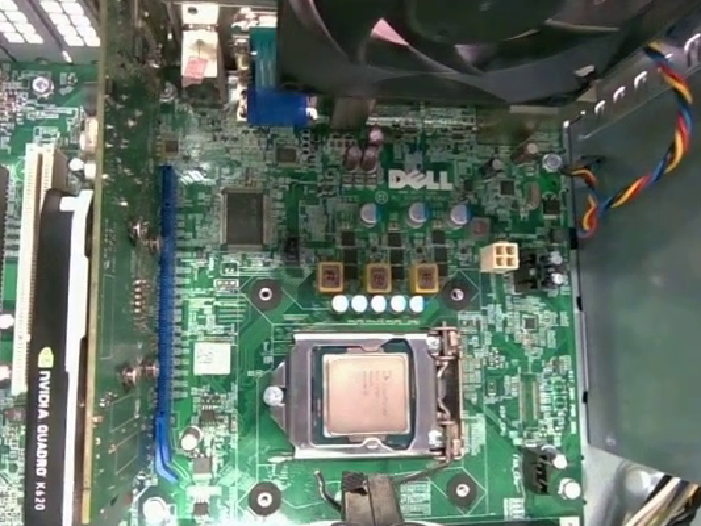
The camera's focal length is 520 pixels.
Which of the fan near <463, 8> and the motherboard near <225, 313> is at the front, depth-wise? The fan.
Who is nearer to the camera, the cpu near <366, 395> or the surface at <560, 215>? The cpu near <366, 395>.
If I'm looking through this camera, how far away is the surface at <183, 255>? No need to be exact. 0.19 meters.
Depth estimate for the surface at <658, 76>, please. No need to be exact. 0.18 meters.
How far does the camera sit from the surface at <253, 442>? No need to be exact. 0.19 meters.
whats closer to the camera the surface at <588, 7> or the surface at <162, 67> The surface at <588, 7>.
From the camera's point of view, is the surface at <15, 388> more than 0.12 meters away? Yes.
